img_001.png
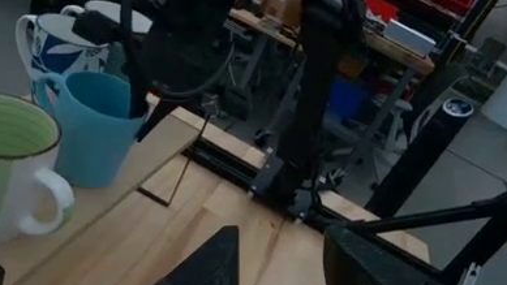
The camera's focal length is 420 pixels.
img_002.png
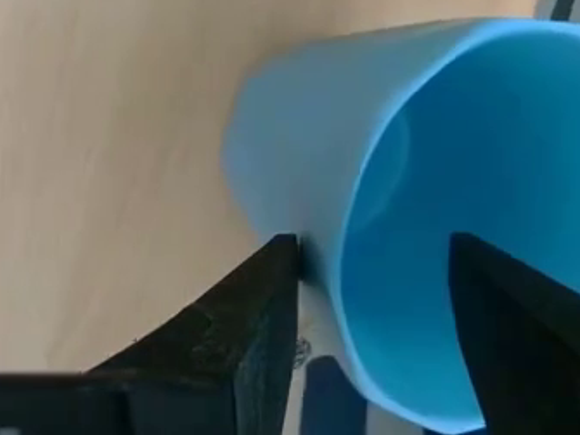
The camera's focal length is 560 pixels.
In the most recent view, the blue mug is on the right.
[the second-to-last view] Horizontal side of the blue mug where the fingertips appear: right
